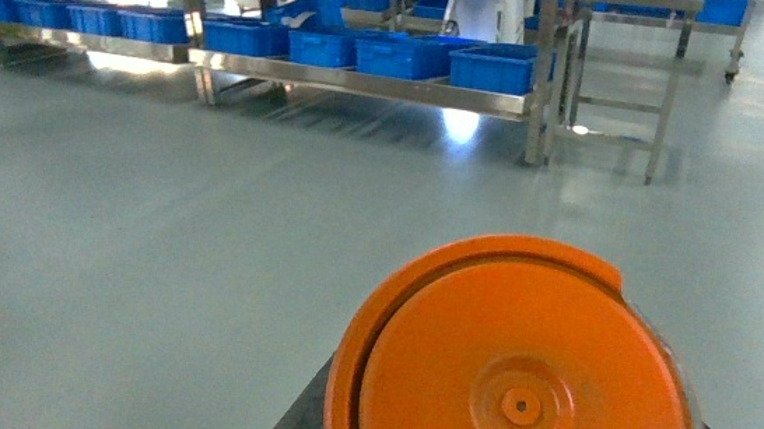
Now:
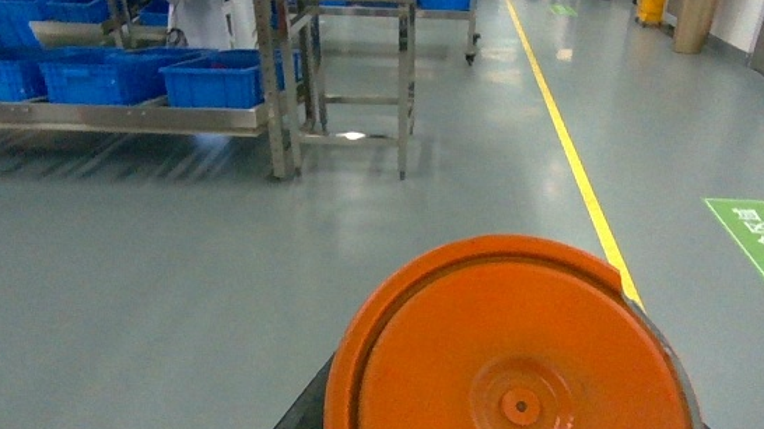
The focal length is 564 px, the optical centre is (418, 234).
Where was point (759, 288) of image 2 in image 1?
out of view
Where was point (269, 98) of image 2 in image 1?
[537, 89]
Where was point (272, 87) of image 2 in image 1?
[542, 79]
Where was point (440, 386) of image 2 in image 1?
moved
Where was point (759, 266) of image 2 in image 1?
out of view
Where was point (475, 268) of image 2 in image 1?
moved
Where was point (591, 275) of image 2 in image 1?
on the gripper
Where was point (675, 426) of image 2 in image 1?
on the gripper
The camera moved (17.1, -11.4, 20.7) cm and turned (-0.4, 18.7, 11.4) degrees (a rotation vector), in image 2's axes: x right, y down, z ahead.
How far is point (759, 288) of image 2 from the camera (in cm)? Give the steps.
Match in image 1: out of view, so can't triangulate
Depth by eye: about 181.6 cm
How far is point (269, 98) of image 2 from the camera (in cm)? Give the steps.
Match in image 1: (537, 89)
Lens distortion: small
With the camera's turn undone = (537, 89) rotated by (0.4, -18.7, -11.4) degrees = (321, 84)
Disparity in x = 321 - 269 = 52 px
Pixels from centre = 321 - 418 = -97 px
Depth = (focal length * move right - pixels from centre * move ahead) / disparity = (564 * 17.1 - (-97) * 20.7) / 52 = (9644.4 - (-2007.9)) / 52 = 11652.3 / 52 = 224.1 cm
